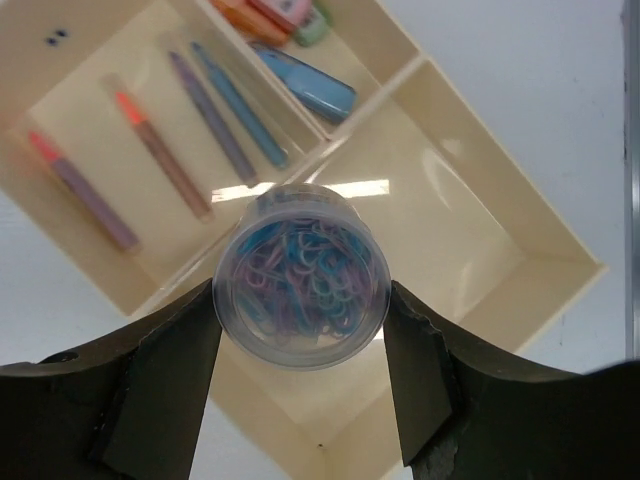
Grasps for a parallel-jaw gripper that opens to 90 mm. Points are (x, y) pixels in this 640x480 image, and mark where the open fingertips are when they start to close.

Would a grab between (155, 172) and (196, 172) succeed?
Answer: No

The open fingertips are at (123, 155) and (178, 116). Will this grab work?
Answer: Yes

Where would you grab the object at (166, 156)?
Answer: [[146, 183], [194, 147]]

